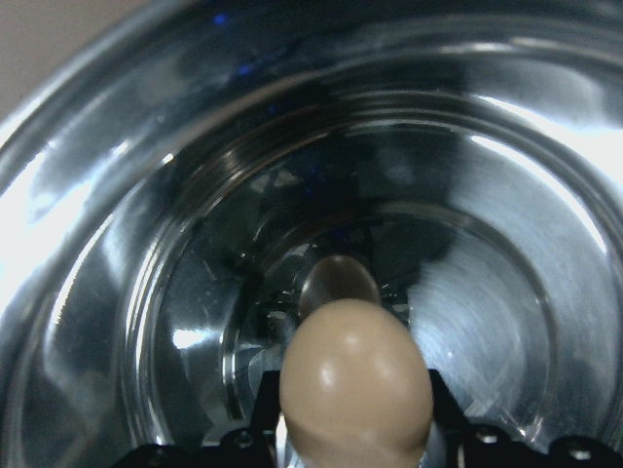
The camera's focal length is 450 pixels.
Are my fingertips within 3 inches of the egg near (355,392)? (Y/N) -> Y
